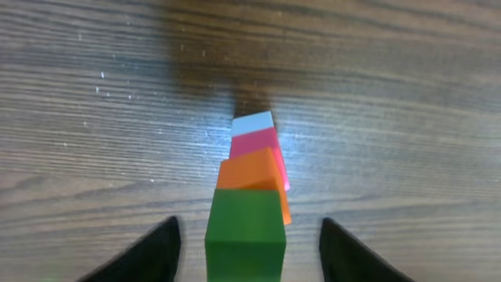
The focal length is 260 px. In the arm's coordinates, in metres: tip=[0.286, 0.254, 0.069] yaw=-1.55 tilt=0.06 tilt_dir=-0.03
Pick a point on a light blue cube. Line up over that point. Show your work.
Light blue cube: at (252, 124)
Spot straight below the gripper: (250, 222)
Offset right in the image ≈ 0.000 m
Offset up in the image ≈ 0.014 m
Image right, in the arm's axes = (cos(yaw), sin(yaw)) = (cos(-1.55), sin(-1.55)) = (0.021, -1.000)
Image up, in the arm's axes = (-sin(yaw), cos(yaw)) = (1.000, 0.021)
Move = offset right × image right + offset up × image up = 0.000 × (0.021, -1.000) + 0.014 × (1.000, 0.021) = (0.014, 0.000) m
Goal = tip + move = (0.286, 0.254) + (0.014, 0.000) = (0.300, 0.254) m
Length of the move = √(0.014² + 0.000²) = 0.014 m
Already lined up (within 0.02 m)? 0.014 < 0.02, so yes
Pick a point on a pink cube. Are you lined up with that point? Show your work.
Pink cube: at (254, 142)
Spot straight below the gripper: (250, 222)
Offset right in the image ≈ 0.001 m
Offset up in the image ≈ 0.012 m
Image right, in the arm's axes = (cos(yaw), sin(yaw)) = (cos(-1.55), sin(-1.55)) = (0.021, -1.000)
Image up, in the arm's axes = (-sin(yaw), cos(yaw)) = (1.000, 0.021)
Move = offset right × image right + offset up × image up = 0.001 × (0.021, -1.000) + 0.012 × (1.000, 0.021) = (0.012, -0.001) m
Goal = tip + move = (0.286, 0.254) + (0.012, -0.001) = (0.298, 0.253) m
Length of the move = √(0.012² + (-0.001)²) = 0.012 m
Lined up (within 0.02 m)? 0.012 < 0.02, so yes
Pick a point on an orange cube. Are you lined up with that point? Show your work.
Orange cube: at (249, 174)
Spot straight below the gripper: (250, 222)
Offset right in the image ≈ -0.001 m
Offset up in the image ≈ 0.011 m
Image right, in the arm's axes = (cos(yaw), sin(yaw)) = (cos(-1.55), sin(-1.55)) = (0.021, -1.000)
Image up, in the arm's axes = (-sin(yaw), cos(yaw)) = (1.000, 0.021)
Move = offset right × image right + offset up × image up = -0.001 × (0.021, -1.000) + 0.011 × (1.000, 0.021) = (0.011, 0.001) m
Goal = tip + move = (0.286, 0.254) + (0.011, 0.001) = (0.297, 0.255) m
Length of the move = √(0.011² + 0.001²) = 0.011 m
Lined up (within 0.02 m)? 0.011 < 0.02, so yes
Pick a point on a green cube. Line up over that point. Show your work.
Green cube: at (244, 230)
Spot straight below the gripper: (250, 222)
Offset right in the image ≈ -0.002 m
Offset up in the image ≈ 0.010 m (as if seen from straight overhead; perspective puts the point's pixel below the landing spot)
Image right, in the arm's axes = (cos(yaw), sin(yaw)) = (cos(-1.55), sin(-1.55)) = (0.021, -1.000)
Image up, in the arm's axes = (-sin(yaw), cos(yaw)) = (1.000, 0.021)
Move = offset right × image right + offset up × image up = -0.002 × (0.021, -1.000) + 0.010 × (1.000, 0.021) = (0.010, 0.002) m
Goal = tip + move = (0.286, 0.254) + (0.010, 0.002) = (0.296, 0.256) m
Length of the move = √(0.010² + 0.002²) = 0.010 m
Already lined up (within 0.02 m)? 0.010 < 0.02, so yes
